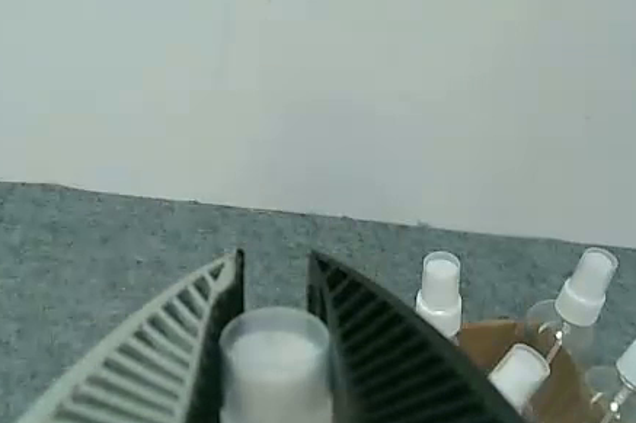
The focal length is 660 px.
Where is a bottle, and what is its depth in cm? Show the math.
Location: (437, 297)
Endpoints: (416, 295), (459, 295)
Size in the image = 459 - 416 = 43 px
Actual size ≈ 2.1 cm
Depth = focal length * actual size / size in the image = 660 * 2.1 / 43 = 32.2 cm
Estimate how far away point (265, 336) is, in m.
0.107
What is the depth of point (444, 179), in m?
0.563
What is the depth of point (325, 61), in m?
0.490
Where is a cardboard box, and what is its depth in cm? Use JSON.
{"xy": [563, 413], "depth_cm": 41.7}
